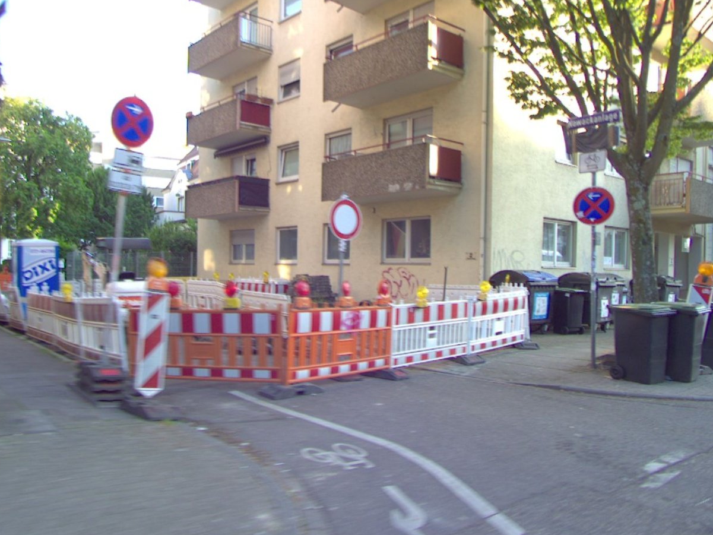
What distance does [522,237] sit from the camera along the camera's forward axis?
614 inches

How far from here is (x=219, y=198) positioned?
2060 cm

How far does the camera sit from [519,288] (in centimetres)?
1173

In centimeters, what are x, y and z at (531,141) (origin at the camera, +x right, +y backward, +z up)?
(437, -1580, 308)

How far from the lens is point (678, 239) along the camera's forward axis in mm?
22845

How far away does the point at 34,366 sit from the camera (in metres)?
7.55

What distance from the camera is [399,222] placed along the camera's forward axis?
17.1 metres

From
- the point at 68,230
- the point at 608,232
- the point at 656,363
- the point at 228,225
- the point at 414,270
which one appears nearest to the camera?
the point at 656,363

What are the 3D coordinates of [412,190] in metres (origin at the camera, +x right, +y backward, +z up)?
(1.39, -15.43, 1.89)

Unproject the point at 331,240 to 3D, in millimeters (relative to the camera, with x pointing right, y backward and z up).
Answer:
(-855, -19340, 861)

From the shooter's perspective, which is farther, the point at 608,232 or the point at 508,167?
the point at 608,232

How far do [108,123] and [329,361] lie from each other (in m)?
5.18

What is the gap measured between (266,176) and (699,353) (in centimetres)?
1476

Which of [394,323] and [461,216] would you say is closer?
[394,323]

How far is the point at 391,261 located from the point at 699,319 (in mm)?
8749

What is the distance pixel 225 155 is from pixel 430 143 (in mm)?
11373

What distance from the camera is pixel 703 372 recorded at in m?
9.15

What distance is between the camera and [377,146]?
56.9 ft

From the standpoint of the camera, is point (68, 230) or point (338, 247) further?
point (68, 230)

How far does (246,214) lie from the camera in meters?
21.9

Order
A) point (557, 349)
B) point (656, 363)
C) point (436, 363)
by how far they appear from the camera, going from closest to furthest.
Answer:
point (656, 363)
point (436, 363)
point (557, 349)

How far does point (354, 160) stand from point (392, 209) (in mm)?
1882

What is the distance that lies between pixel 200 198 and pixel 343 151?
7313mm
